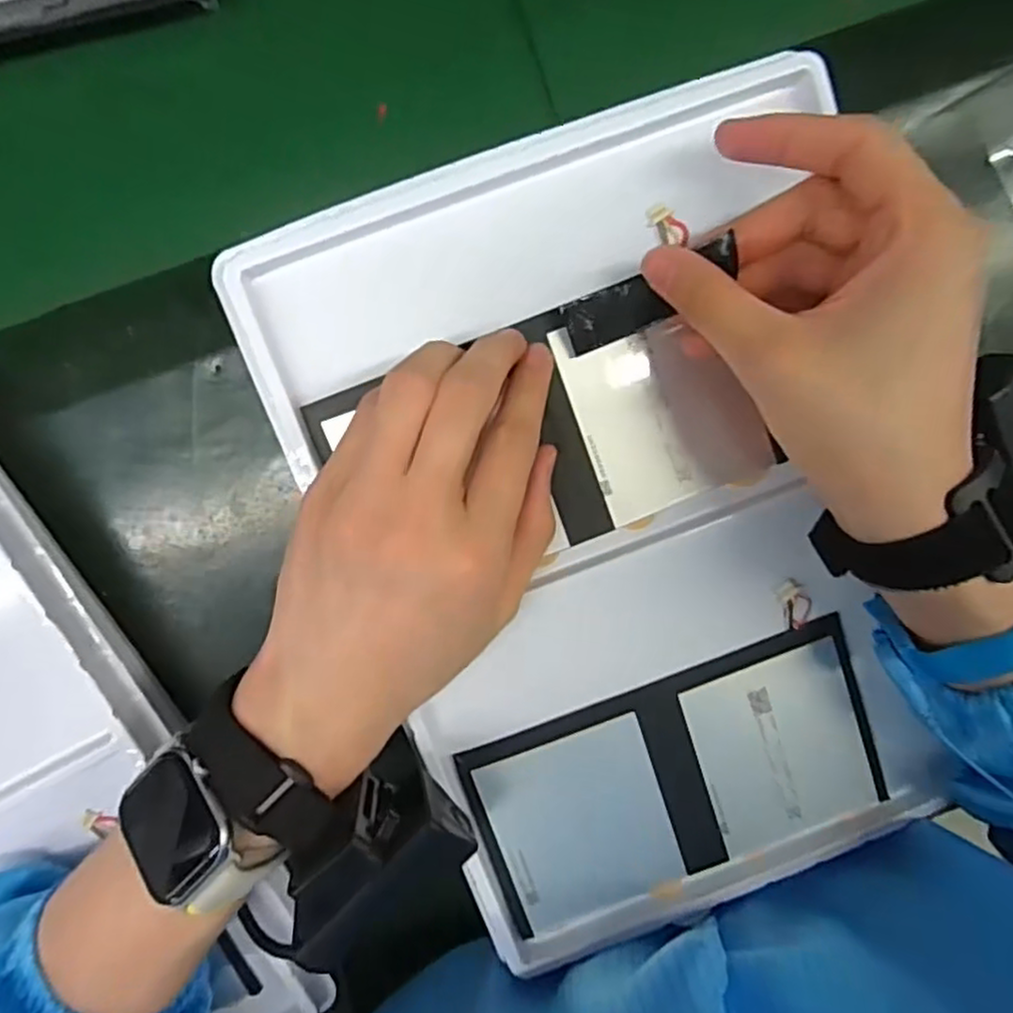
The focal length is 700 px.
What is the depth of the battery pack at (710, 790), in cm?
30.6
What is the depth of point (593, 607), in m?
0.271
